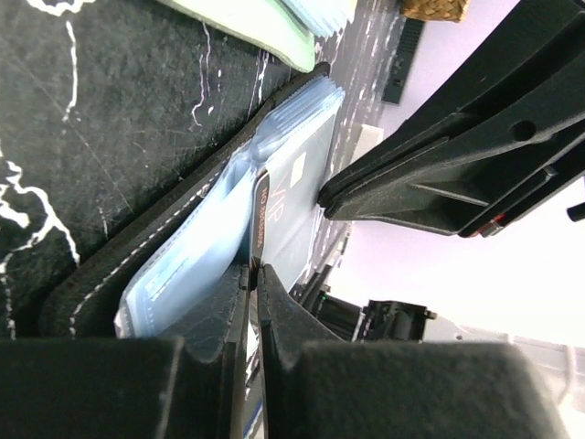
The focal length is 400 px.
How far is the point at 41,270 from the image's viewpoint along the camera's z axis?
6.0cm

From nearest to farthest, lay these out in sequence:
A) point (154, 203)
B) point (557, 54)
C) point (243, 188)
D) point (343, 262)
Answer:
point (154, 203) → point (243, 188) → point (557, 54) → point (343, 262)

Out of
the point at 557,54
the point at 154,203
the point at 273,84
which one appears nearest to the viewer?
the point at 154,203

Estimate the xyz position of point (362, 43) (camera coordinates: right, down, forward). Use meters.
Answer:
(0.048, -0.123, 0.281)

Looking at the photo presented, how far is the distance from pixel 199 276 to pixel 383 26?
1.098 ft

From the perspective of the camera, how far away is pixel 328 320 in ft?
1.645

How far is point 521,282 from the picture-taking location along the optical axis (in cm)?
71.9

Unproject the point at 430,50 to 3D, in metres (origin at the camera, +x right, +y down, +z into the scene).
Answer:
(0.224, -0.277, 0.669)

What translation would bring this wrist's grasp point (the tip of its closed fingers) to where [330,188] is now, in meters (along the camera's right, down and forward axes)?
(0.032, -0.033, 0.028)

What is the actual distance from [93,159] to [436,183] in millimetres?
155

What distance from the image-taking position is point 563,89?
0.157m

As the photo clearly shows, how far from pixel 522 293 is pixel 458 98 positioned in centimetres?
66.7

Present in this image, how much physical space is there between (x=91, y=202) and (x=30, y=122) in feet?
0.064

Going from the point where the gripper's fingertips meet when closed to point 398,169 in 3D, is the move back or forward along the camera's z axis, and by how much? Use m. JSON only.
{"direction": "forward", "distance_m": 0.021}

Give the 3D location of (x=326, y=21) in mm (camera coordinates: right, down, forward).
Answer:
(10, -60, 121)

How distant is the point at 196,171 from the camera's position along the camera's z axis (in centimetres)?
9.8

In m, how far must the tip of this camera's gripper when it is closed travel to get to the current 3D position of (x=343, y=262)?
0.681

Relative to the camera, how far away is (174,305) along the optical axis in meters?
0.089

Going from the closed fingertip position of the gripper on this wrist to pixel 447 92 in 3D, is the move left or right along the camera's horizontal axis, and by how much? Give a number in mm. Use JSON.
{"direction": "right", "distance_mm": 82}

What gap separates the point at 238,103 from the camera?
4.48 inches

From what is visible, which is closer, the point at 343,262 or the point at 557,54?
the point at 557,54

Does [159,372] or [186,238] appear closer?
[159,372]

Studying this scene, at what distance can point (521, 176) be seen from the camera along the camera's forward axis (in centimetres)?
18.4

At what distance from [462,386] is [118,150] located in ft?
0.209

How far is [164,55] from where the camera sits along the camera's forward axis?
0.243 feet

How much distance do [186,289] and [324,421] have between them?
68 mm

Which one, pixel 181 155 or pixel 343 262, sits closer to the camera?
pixel 181 155
